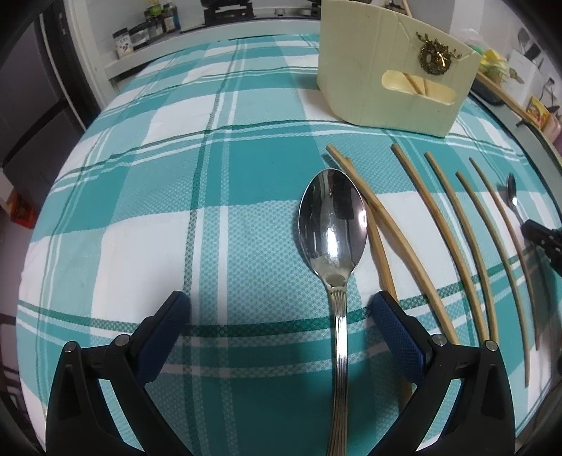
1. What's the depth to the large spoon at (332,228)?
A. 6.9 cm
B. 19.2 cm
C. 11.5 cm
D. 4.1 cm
C.
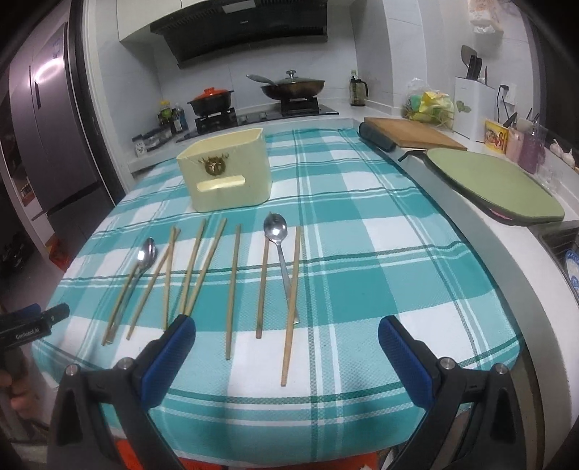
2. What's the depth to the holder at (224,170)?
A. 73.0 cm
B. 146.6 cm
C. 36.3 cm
C.
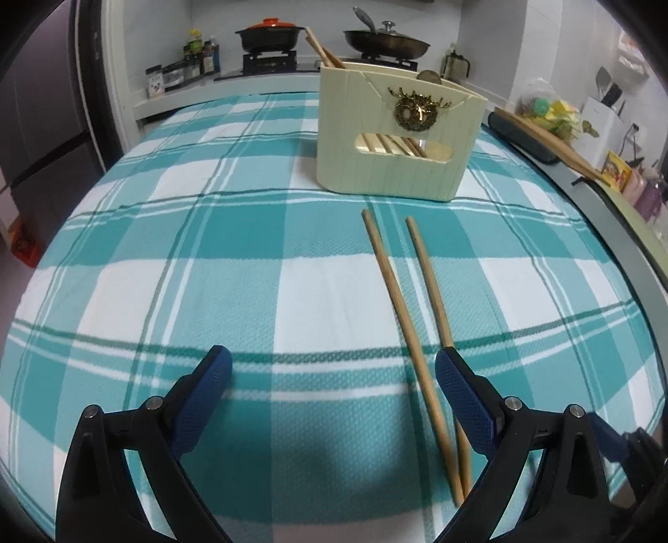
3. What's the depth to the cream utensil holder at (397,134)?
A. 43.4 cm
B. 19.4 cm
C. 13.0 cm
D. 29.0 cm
B.
